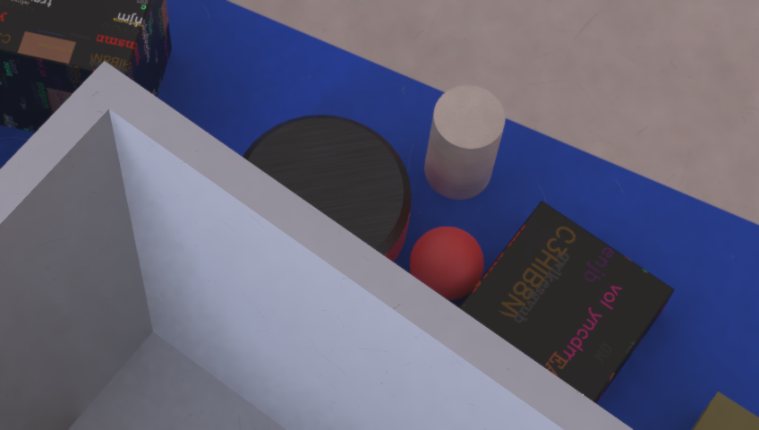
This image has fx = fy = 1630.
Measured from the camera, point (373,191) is 30.2 inches away.
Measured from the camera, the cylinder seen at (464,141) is 29.8 inches away.
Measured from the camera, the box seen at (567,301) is 29.7 inches away.
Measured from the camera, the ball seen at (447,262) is 29.7 inches away.
